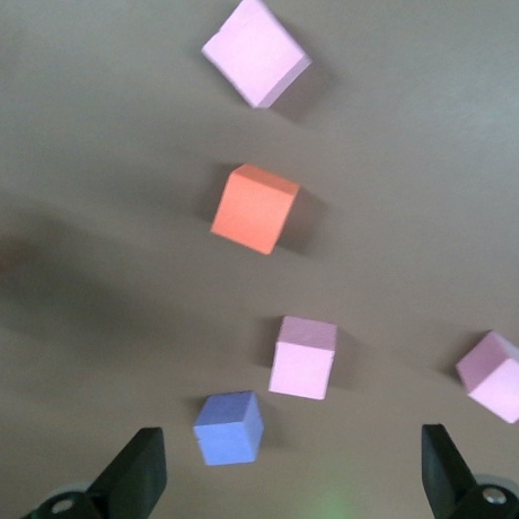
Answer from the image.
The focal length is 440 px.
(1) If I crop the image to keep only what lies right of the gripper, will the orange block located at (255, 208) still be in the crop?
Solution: no
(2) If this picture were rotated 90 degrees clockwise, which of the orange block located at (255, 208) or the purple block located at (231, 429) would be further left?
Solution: the purple block
